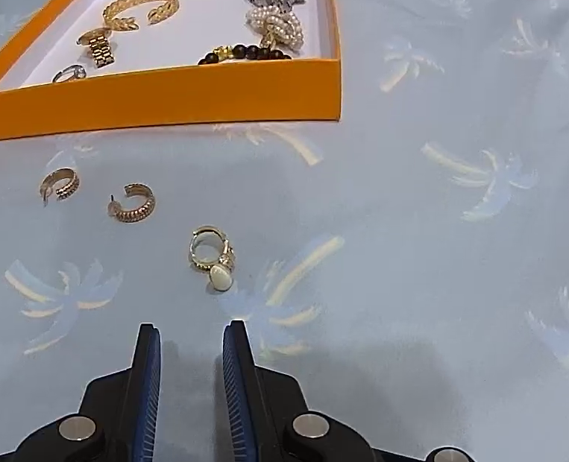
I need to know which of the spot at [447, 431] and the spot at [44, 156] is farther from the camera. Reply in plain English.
My answer is the spot at [44, 156].
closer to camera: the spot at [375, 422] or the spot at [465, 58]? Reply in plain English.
The spot at [375, 422], I think.
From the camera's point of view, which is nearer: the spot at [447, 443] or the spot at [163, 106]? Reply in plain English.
The spot at [447, 443] is closer.
